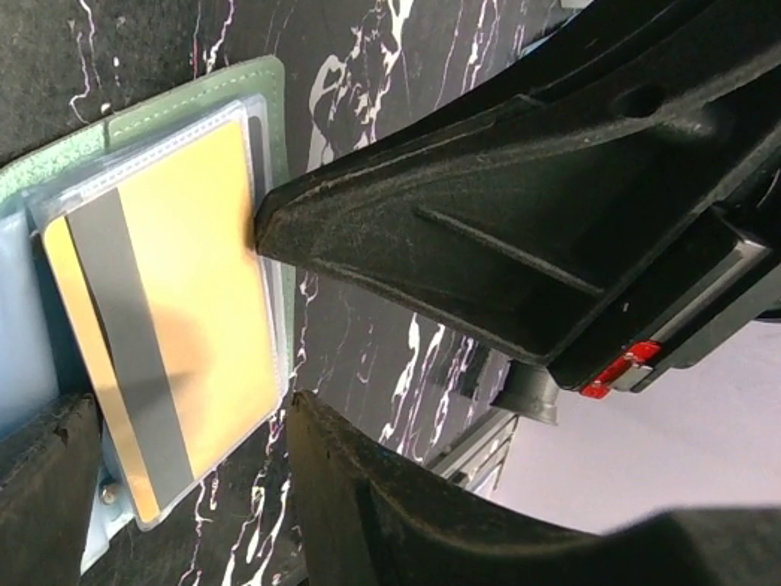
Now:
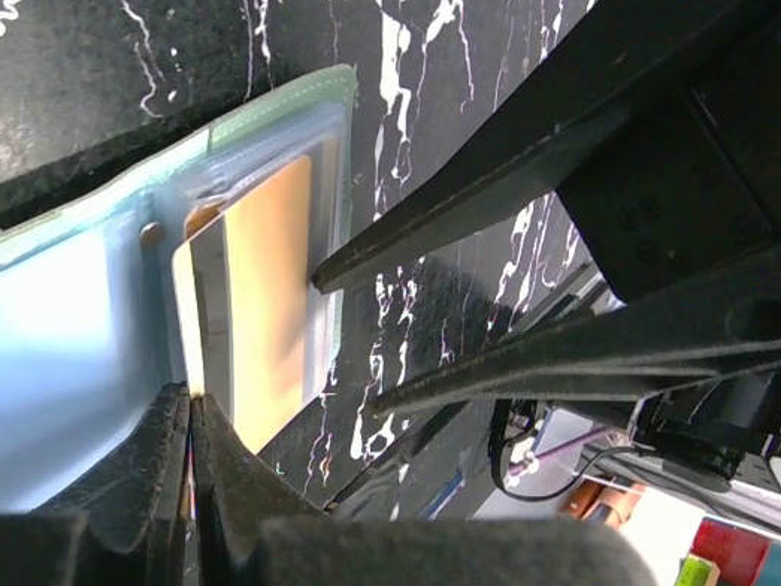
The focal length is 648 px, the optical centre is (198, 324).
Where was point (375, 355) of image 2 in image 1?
[258, 486]
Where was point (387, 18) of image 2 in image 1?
[316, 130]
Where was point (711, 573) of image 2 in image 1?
out of view
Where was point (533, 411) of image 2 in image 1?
out of view
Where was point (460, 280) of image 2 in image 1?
[345, 427]
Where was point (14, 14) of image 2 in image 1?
out of view
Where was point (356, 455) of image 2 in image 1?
out of view
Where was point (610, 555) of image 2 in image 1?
on the gripper
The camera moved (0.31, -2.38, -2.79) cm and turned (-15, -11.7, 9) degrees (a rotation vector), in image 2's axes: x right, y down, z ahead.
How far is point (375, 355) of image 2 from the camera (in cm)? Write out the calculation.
In image 1: (258, 486)
Lens distortion: small
Without the rotation = (258, 486) rotated by (15, 11.7, -9) degrees = (404, 294)
Disparity in y = 294 - 355 = -61 px
Pixels from centre = 294 - 324 = -30 px
Depth = (focal length × move down - pixels from centre × move ahead) / disparity = (648 × (-2.38) - (-30) × (-2.79)) / (-61) = (-1542.24 - 83.7) / (-61) = -1625.94 / (-61) = 26.7 cm
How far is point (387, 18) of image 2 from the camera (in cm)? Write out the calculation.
In image 1: (316, 130)
Lens distortion: small
Without the rotation = (316, 130) rotated by (15, 11.7, -9) degrees = (432, -127)
Disparity in y = -127 - 18 = -145 px
Pixels from centre = -127 - 324 = -451 px
Depth = (focal length × move down - pixels from centre × move ahead) / disparity = (648 × (-2.38) - (-451) × (-2.79)) / (-145) = (-1542.24 - 1258.29) / (-145) = -2800.53 / (-145) = 19.3 cm
